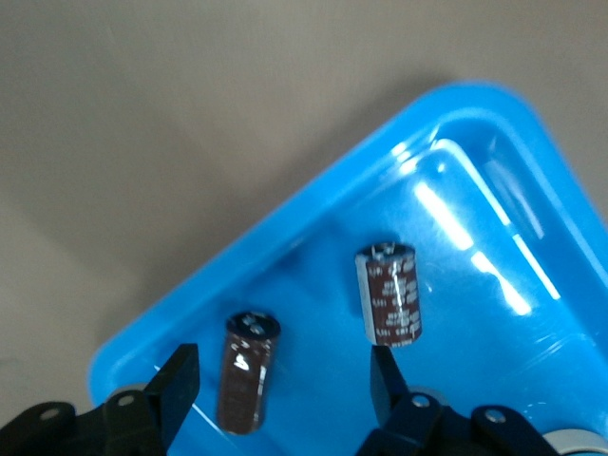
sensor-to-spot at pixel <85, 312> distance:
22cm
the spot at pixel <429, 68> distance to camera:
18cm
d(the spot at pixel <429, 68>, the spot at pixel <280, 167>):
9cm
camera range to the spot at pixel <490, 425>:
10cm
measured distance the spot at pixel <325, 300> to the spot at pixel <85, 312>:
14cm
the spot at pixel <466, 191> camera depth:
19cm
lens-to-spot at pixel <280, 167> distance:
19cm
